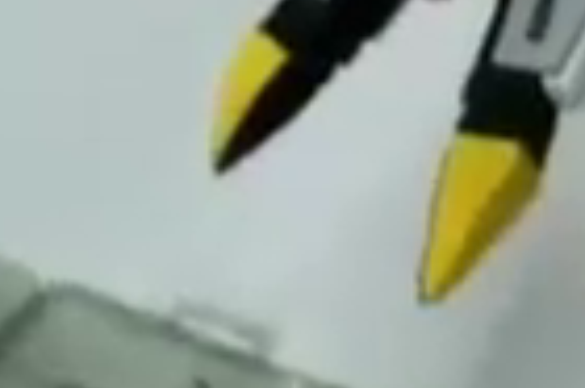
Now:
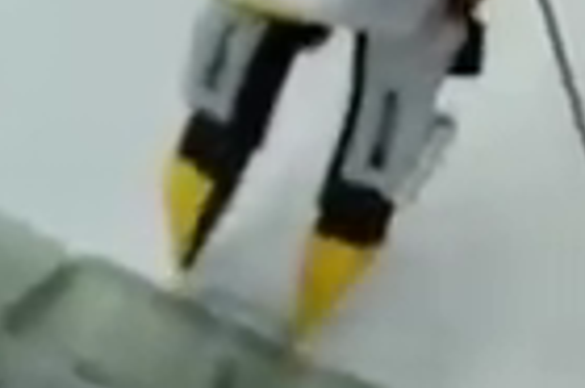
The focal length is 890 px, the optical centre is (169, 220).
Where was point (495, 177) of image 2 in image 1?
hidden
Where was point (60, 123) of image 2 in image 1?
[29, 142]
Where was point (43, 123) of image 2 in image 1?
[13, 143]
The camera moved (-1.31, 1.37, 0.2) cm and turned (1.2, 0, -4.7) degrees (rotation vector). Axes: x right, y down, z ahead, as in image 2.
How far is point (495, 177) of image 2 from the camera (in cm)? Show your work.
In image 1: hidden, so can't triangulate
Depth by eye ≈ 44.9 cm
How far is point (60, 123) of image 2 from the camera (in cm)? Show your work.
In image 1: (29, 142)
Lens distortion: small
Without the rotation = (29, 142) rotated by (-1.2, 0, 4.7) degrees = (35, 150)
Parallax in y = 150 - 123 = 27 px
Pixels from centre = 150 - 220 = -70 px
Depth = (focal length * move down - pixels from centre * move ahead) / parallax = (890 * 1.37 - (-70) * 0.2) / 27 = (1219.3 - (-14)) / 27 = 1233.3 / 27 = 45.7 cm
